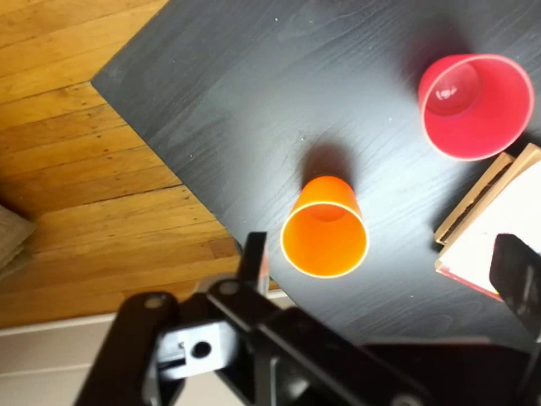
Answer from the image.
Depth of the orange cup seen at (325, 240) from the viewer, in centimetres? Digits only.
41.5
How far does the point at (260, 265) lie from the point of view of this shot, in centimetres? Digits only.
13.2
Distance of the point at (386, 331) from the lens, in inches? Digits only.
19.5
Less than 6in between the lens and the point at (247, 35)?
No.
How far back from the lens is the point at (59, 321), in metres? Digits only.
1.263
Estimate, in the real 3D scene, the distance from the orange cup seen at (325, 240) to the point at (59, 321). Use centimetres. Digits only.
112.6
